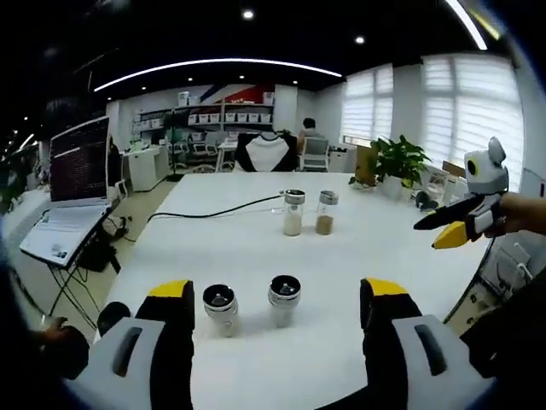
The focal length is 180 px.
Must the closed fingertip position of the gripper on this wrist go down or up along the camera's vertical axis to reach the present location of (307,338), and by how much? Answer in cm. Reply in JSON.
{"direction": "down", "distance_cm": 16.4}

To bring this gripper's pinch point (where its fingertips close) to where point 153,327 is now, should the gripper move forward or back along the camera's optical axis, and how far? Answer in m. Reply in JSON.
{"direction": "back", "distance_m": 0.075}

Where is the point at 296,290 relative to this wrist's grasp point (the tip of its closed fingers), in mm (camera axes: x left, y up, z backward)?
(-26, -67, -97)

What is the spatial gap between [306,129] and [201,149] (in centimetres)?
269.1

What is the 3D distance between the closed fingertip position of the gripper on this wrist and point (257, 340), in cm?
18.8

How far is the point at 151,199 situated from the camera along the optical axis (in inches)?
97.19

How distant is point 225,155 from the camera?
3678 mm

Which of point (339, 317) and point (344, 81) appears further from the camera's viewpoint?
point (344, 81)

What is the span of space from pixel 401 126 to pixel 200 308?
3234 millimetres

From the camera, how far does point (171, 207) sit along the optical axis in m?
0.616

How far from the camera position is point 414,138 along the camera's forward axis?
2013 mm

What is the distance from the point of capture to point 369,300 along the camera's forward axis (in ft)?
0.264

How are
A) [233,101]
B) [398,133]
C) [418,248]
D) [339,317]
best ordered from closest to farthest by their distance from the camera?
[339,317], [418,248], [398,133], [233,101]

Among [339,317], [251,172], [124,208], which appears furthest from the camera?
[124,208]

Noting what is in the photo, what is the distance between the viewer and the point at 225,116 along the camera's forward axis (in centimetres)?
443.0

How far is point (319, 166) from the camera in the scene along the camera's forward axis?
115.34 inches

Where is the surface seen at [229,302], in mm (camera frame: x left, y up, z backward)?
(61, -124, -194)

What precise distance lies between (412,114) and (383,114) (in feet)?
2.298

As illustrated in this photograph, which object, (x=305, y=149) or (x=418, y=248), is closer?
(x=418, y=248)

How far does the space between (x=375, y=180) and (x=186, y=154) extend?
4526 mm

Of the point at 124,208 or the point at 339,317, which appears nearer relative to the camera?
the point at 339,317

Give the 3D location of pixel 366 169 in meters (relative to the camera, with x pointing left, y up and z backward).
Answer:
(-0.557, 0.215, -1.036)

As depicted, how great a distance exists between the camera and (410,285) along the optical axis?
1.010 feet

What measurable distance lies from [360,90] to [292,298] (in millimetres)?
4209

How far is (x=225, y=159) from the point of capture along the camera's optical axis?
3724 millimetres

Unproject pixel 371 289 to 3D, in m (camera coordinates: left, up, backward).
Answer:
(-0.056, -0.052, -0.089)

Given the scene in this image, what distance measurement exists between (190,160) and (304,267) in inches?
186.25
